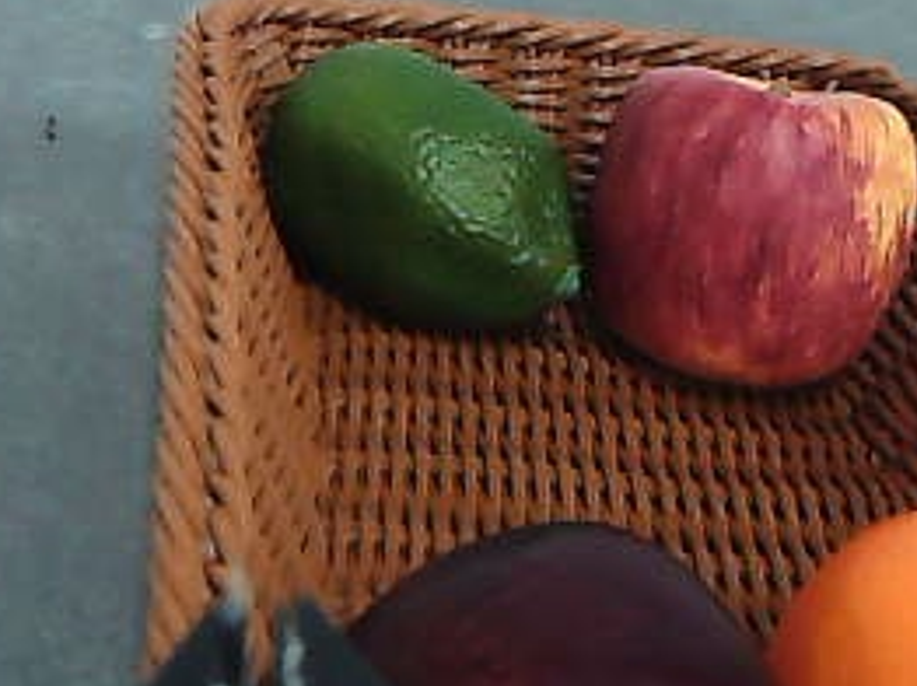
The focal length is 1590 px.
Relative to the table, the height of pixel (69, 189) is zero millimetres.
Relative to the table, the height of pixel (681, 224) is fifty-eight millimetres.
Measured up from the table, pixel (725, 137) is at seventy-six millimetres.
